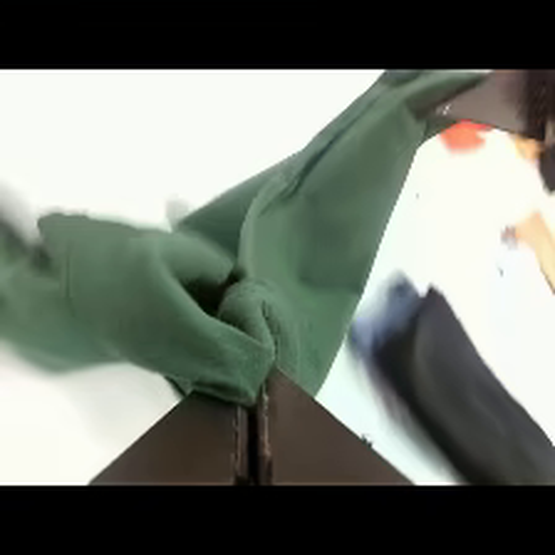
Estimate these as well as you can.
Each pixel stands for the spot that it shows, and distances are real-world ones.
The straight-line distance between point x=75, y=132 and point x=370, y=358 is 451mm.
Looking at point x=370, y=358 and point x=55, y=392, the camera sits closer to point x=55, y=392.
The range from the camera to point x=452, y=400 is 788mm.
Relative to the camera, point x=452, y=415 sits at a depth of 781mm.
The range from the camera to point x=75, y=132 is 630mm.
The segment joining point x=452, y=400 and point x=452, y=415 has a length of 20mm.
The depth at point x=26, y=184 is 572mm.
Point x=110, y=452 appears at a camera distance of 529mm.
